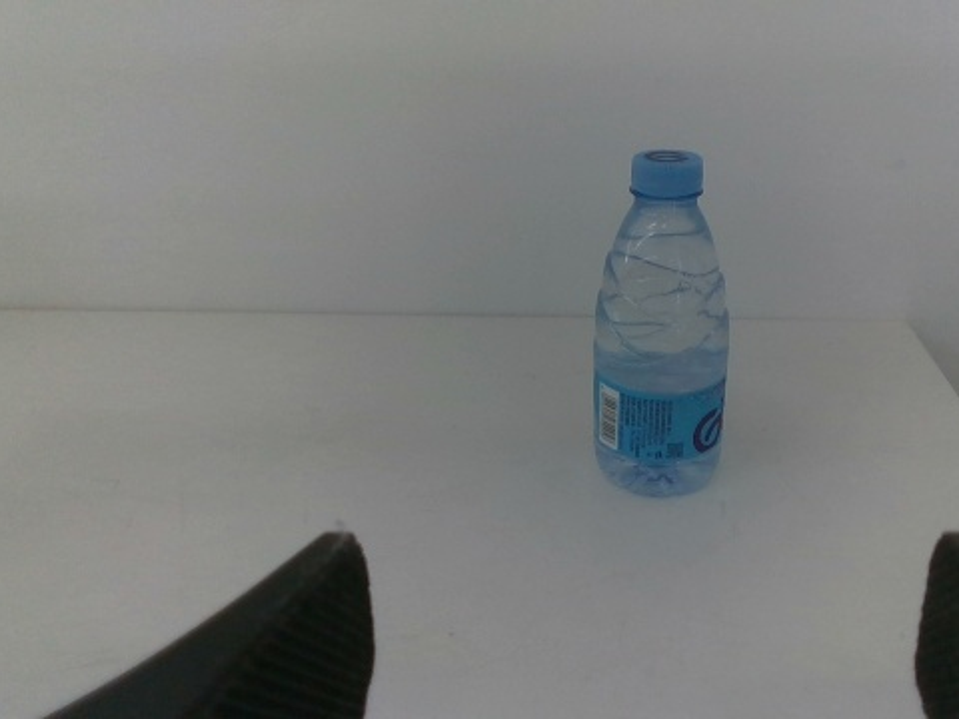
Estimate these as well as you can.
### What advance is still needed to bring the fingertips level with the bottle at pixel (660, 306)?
Approximately 11.4 in

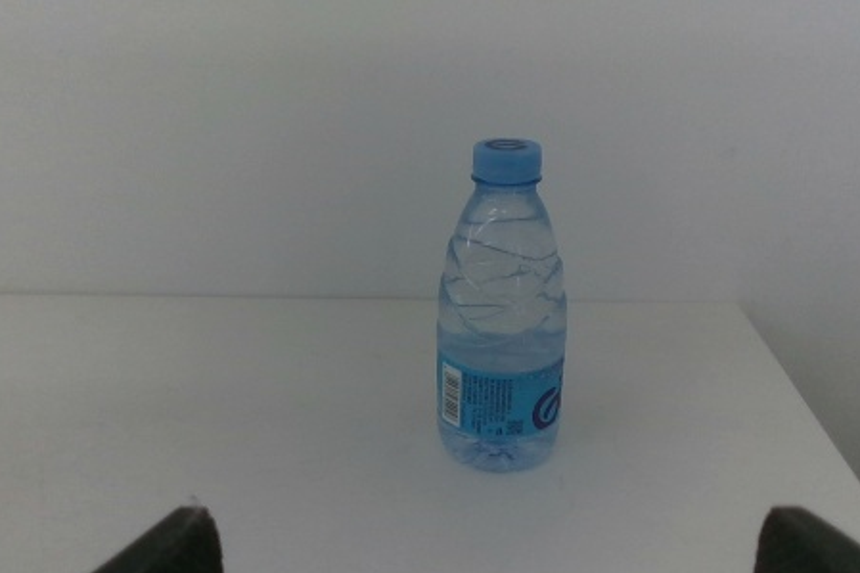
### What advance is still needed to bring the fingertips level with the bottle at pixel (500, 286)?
Approximately 11.4 in

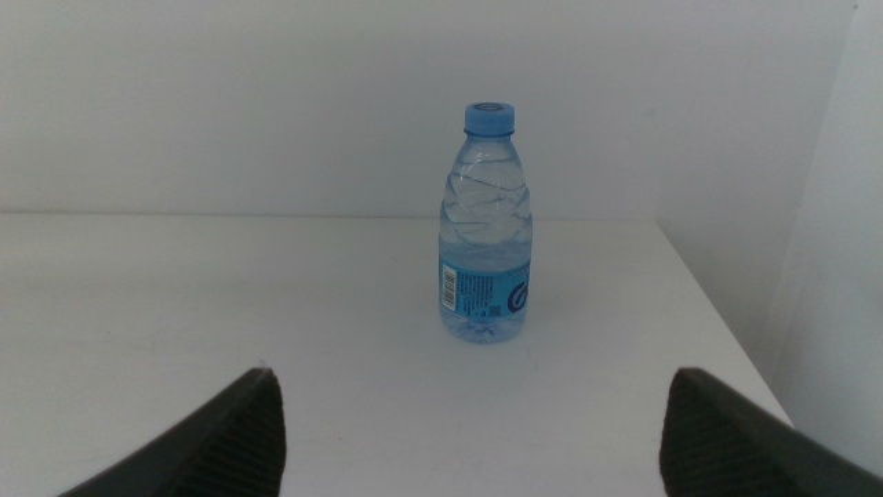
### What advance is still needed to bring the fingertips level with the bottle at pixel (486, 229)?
Approximately 11.3 in

